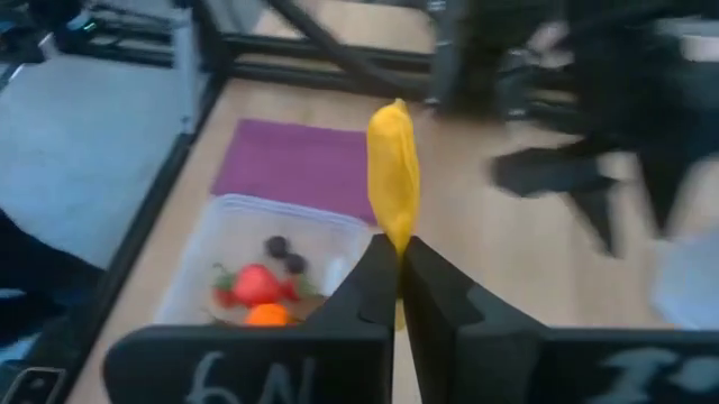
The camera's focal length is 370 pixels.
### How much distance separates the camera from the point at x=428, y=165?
0.454 metres

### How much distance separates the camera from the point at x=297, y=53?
0.530 metres

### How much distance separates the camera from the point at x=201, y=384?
0.036 metres

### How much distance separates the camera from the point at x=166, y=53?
0.542 metres

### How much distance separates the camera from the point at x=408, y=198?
0.100 metres

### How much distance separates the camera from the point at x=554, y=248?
0.398 metres

